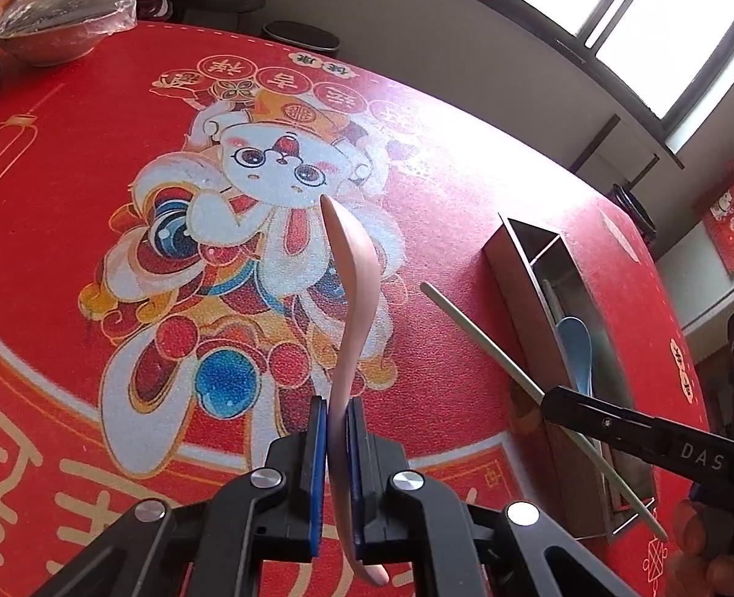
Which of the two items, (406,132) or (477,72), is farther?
(477,72)

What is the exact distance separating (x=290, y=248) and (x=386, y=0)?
1.120 metres

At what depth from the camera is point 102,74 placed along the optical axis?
11.25 inches

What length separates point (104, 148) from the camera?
233 millimetres

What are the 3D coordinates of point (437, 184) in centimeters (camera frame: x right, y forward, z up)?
(7.4, 37.5, 11.8)

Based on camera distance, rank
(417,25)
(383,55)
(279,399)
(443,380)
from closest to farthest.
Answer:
(279,399) < (443,380) < (417,25) < (383,55)

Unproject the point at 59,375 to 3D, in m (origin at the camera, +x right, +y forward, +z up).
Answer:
(-0.157, 0.143, -0.039)

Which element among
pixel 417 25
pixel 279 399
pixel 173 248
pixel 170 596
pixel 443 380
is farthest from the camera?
pixel 417 25

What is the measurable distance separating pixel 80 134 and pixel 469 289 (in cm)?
36.1

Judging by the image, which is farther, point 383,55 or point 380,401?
point 383,55

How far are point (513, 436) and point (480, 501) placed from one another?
0.185 feet

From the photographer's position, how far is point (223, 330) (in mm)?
199

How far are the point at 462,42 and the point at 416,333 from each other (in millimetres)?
1196

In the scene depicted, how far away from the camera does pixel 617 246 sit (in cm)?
53.8

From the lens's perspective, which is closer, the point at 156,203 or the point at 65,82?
the point at 156,203

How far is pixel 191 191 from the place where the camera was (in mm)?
243

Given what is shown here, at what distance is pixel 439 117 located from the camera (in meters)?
0.492

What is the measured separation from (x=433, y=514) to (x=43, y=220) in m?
0.275

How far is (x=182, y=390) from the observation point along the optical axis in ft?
0.562

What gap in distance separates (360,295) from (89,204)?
218mm

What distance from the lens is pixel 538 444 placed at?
244 mm

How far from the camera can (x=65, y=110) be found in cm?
23.8

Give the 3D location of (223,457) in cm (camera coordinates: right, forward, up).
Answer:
(-6.9, 16.2, -7.7)
